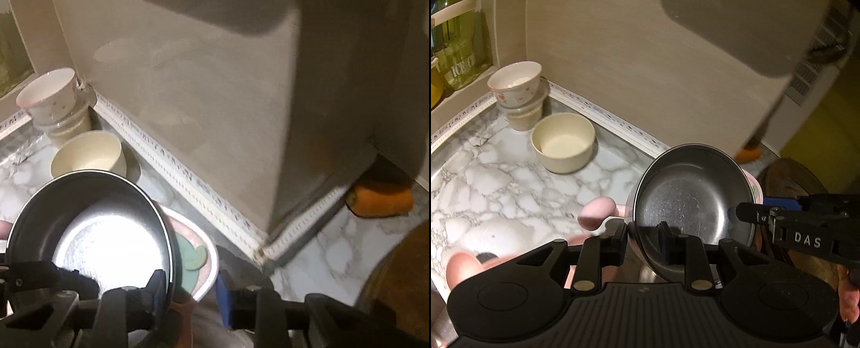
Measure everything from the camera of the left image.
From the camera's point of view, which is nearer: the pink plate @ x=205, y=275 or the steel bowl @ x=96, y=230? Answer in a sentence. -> Between the pink plate @ x=205, y=275 and the steel bowl @ x=96, y=230, the one closer to the camera is the pink plate.
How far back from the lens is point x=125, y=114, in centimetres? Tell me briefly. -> The camera is separated from point x=125, y=114 by 40.7 centimetres.
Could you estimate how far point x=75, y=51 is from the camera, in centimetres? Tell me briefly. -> Along the camera's viewing axis, point x=75, y=51 is 44.7 centimetres out.
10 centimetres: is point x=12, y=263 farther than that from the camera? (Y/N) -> Y.
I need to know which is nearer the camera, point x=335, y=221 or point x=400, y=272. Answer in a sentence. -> In the depth comparison of point x=335, y=221 and point x=400, y=272, the closer one is point x=400, y=272.
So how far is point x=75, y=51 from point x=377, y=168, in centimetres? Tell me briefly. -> Between point x=75, y=51 and point x=377, y=168, the distance is 52.3 centimetres.
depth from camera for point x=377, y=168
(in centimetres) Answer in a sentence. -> Relative to the camera, point x=377, y=168 sits at a depth of 35.1 centimetres.
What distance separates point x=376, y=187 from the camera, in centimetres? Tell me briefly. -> Point x=376, y=187 appears at a camera distance of 33.3 centimetres.
